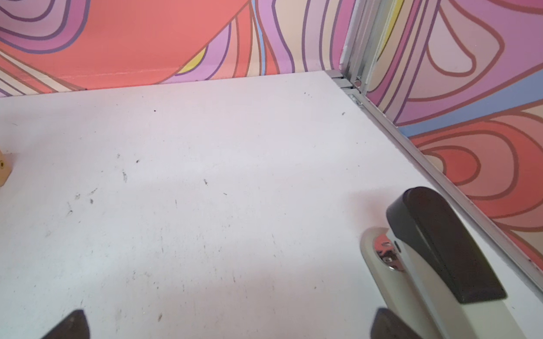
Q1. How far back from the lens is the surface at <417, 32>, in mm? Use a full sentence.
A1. In camera coordinates, the surface at <417, 32> has a depth of 373 mm.

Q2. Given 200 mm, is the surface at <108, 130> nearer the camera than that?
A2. no

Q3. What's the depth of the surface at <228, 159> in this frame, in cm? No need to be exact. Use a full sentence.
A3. The surface at <228, 159> sits 29 cm from the camera.

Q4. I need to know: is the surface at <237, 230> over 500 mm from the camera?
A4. no

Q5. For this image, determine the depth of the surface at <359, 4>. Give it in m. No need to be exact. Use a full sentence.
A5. The distance from the camera to the surface at <359, 4> is 0.44 m.

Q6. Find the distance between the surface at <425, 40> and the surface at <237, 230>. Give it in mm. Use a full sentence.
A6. In the real scene, the surface at <425, 40> and the surface at <237, 230> are separated by 308 mm, point to point.

